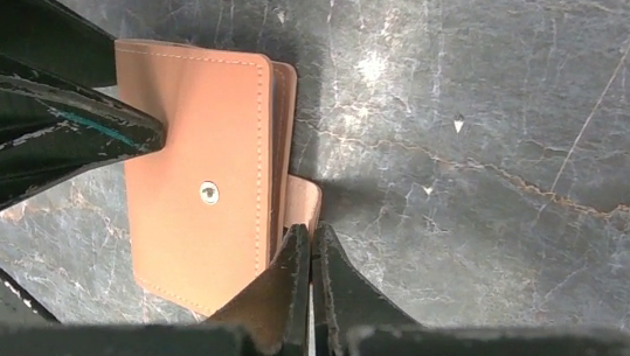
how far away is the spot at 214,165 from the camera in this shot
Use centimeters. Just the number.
18.5

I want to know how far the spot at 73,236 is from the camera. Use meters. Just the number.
0.276

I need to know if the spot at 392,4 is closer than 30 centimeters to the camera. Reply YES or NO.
YES

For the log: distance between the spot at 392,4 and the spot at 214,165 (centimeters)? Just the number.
8.3

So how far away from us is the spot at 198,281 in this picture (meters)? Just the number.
0.205

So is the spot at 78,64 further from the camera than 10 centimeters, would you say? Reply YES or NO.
YES

